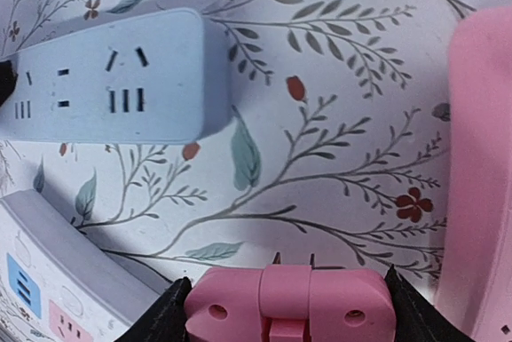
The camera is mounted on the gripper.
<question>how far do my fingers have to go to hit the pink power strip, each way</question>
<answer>right 53 millimetres, up 54 millimetres and back 14 millimetres</answer>
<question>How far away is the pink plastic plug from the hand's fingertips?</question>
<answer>18 millimetres</answer>
